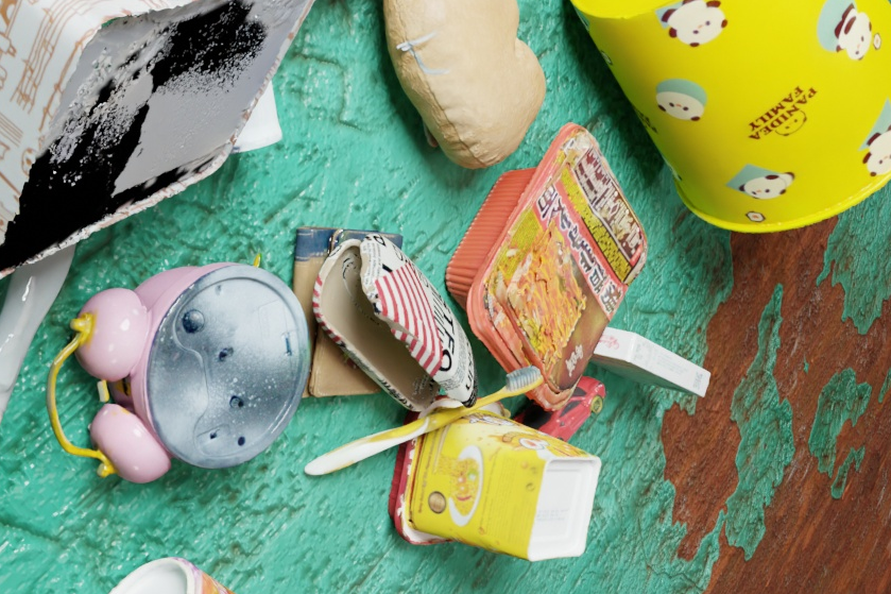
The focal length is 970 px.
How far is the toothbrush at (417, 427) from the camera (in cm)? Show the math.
Opposite edges: (305, 471), (540, 373)
Actual size across the line of sight ≈ 18.2 cm
Size in pixels = √((540 - 305)² + (471 - 373)²) = 255 px
Depth = focal length · actual size / size in pixels = 970 · 18.2 / 255 = 69.2 cm
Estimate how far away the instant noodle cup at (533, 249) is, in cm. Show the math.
Opposite edges: (606, 159), (493, 356)
Actual size across the line of sight ≈ 17.8 cm
Size in pixels = √((606 - 493)² + (356 - 159)²) = 227 px
Depth = focal length · actual size / size in pixels = 970 · 17.8 / 227 = 76.1 cm
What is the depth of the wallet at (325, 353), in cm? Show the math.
Opposite edges: (336, 228), (335, 396)
Actual size across the line of sight ≈ 11.3 cm
Size in pixels = √((336 - 335)² + (396 - 228)²) = 168 px
Depth = focal length · actual size / size in pixels = 970 · 11.3 / 168 = 65.2 cm
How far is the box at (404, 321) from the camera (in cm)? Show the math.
Opposite edges: (326, 257), (473, 403)
Actual size across the line of sight ≈ 13.7 cm
Size in pixels = √((473 - 326)² + (403 - 257)²) = 207 px
Depth = focal length · actual size / size in pixels = 970 · 13.7 / 207 = 64.2 cm
